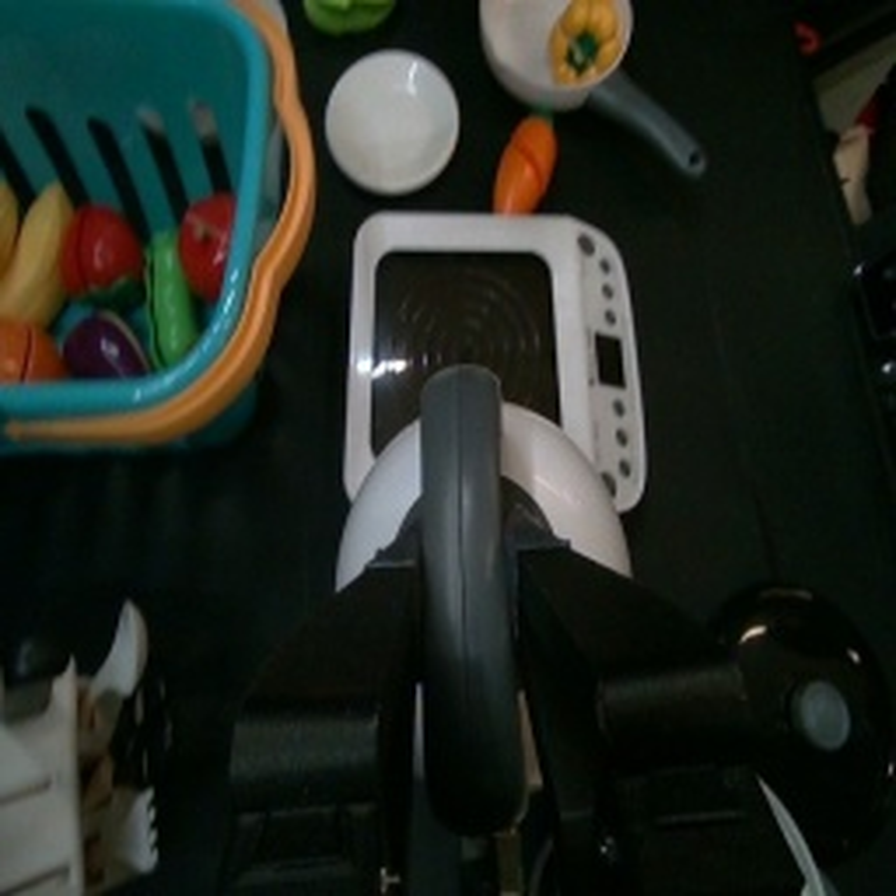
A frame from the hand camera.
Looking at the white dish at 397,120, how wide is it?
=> The physical width of the white dish at 397,120 comes out to 9.8 cm.
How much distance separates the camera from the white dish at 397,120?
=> In camera coordinates, the white dish at 397,120 has a depth of 40.8 cm.
